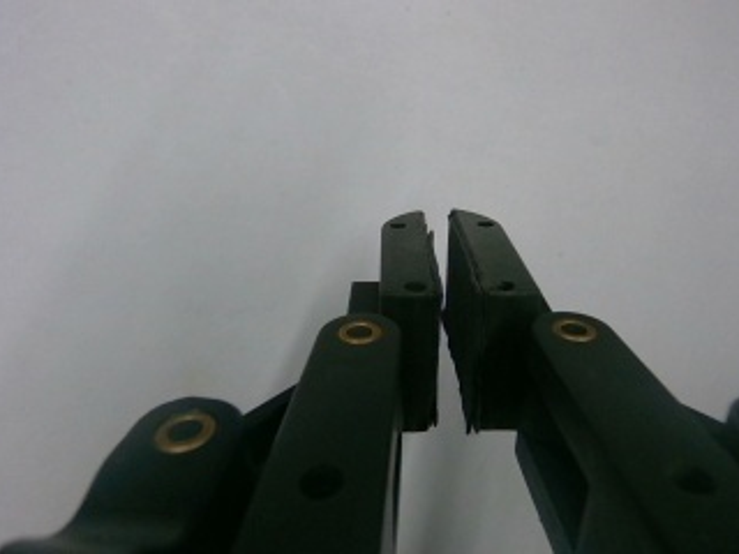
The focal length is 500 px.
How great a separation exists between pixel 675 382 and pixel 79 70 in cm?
18.5

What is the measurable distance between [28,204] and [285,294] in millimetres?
70

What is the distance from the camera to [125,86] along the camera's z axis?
14.8 centimetres

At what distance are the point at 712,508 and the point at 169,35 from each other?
0.569 ft

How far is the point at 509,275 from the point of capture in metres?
0.083

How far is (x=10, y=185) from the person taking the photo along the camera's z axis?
0.441 ft

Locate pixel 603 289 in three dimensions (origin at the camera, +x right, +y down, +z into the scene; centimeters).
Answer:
(6.3, 0.3, 13.1)

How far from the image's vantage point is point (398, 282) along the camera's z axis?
0.085 m

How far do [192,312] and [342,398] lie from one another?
0.073 meters

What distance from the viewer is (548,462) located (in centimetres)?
7.2

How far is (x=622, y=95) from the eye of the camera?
0.158 m

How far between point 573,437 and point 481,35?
145 millimetres

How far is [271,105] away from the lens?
0.148 metres

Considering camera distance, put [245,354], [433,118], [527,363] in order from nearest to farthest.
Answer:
[527,363] → [245,354] → [433,118]

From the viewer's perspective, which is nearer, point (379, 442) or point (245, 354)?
point (379, 442)

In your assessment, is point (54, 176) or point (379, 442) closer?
point (379, 442)

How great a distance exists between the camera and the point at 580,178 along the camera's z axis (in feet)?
0.473

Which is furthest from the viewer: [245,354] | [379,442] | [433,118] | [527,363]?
[433,118]

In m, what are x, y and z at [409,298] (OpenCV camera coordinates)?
(0.007, 0.004, 0.081)

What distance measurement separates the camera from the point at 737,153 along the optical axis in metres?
0.152

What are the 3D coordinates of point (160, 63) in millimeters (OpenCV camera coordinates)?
(-61, -63, 152)

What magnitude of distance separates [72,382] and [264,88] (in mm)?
93
